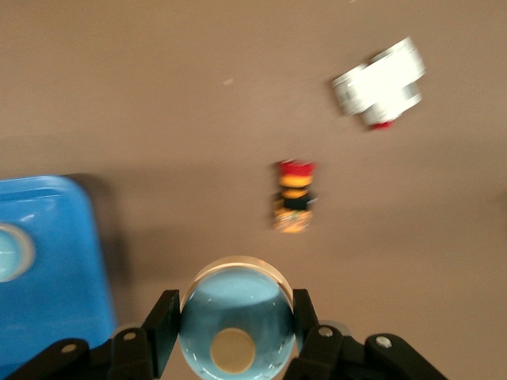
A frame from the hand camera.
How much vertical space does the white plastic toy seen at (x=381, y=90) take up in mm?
34

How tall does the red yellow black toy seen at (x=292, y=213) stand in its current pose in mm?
32

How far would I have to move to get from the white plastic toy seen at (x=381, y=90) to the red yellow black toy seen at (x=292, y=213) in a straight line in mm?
160

